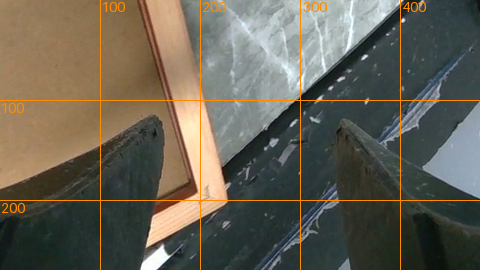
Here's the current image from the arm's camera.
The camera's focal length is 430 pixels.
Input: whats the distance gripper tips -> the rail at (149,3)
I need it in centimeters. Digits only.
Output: 6.6
